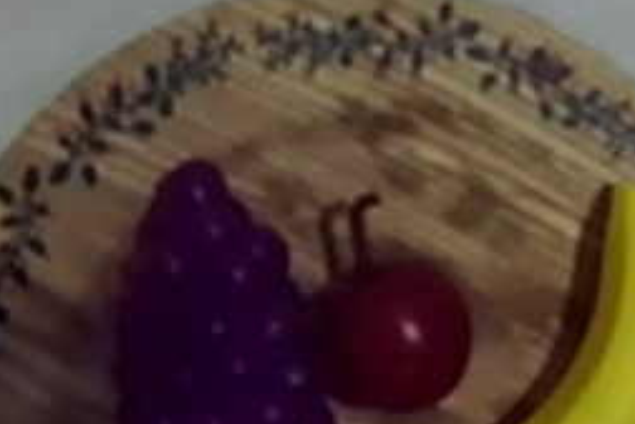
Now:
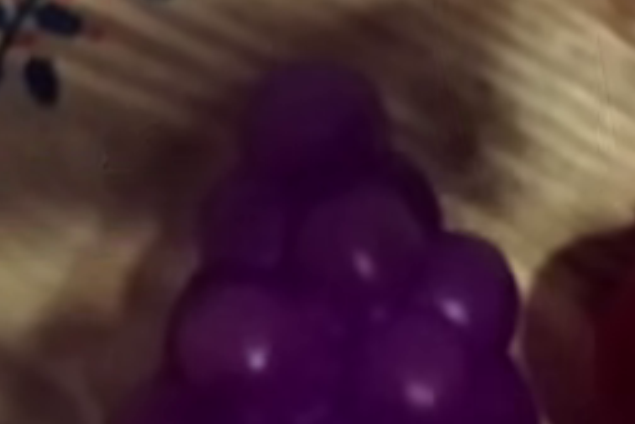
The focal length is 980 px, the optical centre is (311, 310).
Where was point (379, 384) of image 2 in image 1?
[236, 277]
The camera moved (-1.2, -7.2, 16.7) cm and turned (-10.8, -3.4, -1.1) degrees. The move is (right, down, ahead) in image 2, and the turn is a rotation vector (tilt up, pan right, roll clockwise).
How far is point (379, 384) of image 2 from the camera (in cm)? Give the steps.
Match in image 1: (236, 277)
Lens distortion: small
Without the rotation = (236, 277) rotated by (10.8, 3.4, 1.1) degrees = (296, 88)
Parallax in y = 88 - 384 = -296 px
Pixels from centre = 88 - 310 = -222 px
Depth = (focal length · move down - pixels from centre · move ahead) / parallax = (980 · (-7.2) - (-222) · 16.7) / (-296) = (-7056 - (-3707.4)) / (-296) = -3348.6 / (-296) = 11.3 cm
